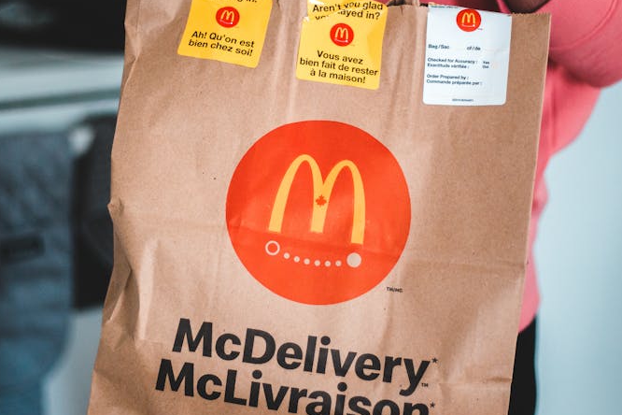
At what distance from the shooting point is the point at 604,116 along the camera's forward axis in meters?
1.62

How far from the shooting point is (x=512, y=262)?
27.1 inches

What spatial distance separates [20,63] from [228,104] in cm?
63

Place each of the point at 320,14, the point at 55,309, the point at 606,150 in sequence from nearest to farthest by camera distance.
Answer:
the point at 320,14
the point at 55,309
the point at 606,150

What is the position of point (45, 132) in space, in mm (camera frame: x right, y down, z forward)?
(-325, -92, 1149)

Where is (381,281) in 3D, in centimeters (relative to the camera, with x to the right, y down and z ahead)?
(5, 5, 69)

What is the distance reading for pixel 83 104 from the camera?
47.8 inches

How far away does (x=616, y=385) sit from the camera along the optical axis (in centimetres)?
181

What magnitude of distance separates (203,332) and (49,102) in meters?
0.61

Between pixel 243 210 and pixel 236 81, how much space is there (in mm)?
91

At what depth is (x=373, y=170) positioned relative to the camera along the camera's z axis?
2.21ft

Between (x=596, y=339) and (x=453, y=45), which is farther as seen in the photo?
(x=596, y=339)

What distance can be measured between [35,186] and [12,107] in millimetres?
106

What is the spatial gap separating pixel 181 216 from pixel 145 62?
0.37ft

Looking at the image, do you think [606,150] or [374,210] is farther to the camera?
[606,150]

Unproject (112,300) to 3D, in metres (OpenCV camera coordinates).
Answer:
(-0.15, 0.07, 0.70)

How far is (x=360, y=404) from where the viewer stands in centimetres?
70

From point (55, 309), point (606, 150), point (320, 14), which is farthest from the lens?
point (606, 150)

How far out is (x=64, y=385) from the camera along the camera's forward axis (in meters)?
1.27

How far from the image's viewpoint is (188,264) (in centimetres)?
68

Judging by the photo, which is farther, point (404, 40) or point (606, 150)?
point (606, 150)

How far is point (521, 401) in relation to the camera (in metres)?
0.84

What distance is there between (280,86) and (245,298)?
0.15m
